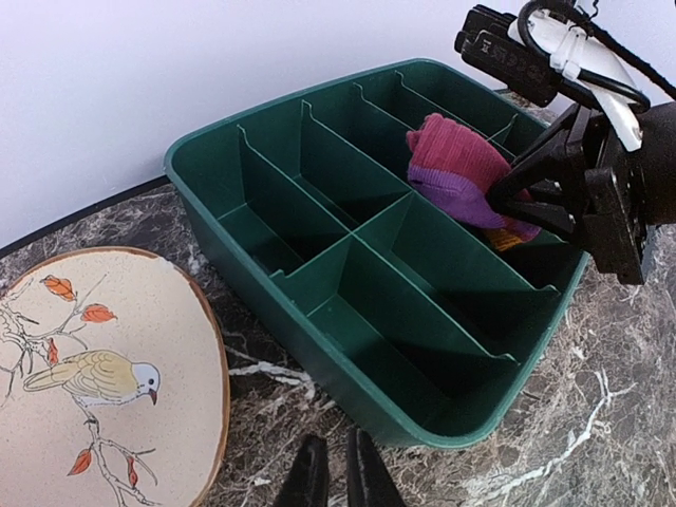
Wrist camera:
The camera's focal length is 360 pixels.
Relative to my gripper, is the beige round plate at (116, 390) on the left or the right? left
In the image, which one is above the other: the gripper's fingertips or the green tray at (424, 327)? the green tray at (424, 327)
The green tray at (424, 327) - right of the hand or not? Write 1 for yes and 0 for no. 1
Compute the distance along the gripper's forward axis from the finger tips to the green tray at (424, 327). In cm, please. 10.3
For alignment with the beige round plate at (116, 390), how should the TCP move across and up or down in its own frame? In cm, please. left: 13.1 / down: 6.6
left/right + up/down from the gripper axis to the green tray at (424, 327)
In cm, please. right: 5.2 / down: 3.4
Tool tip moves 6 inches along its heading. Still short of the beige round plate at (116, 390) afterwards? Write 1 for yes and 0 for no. 0
